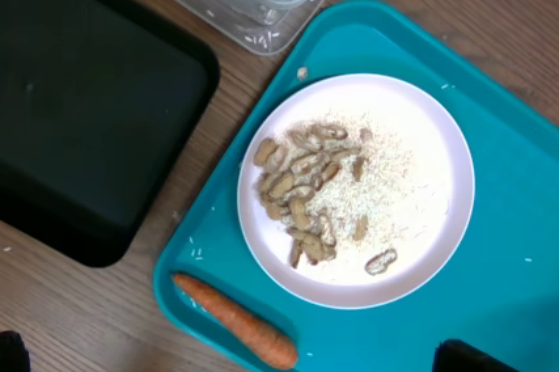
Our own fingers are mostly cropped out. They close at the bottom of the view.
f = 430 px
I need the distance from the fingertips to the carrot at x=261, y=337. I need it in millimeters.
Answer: About 267 millimeters
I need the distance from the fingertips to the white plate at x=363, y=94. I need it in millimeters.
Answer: About 285 millimeters
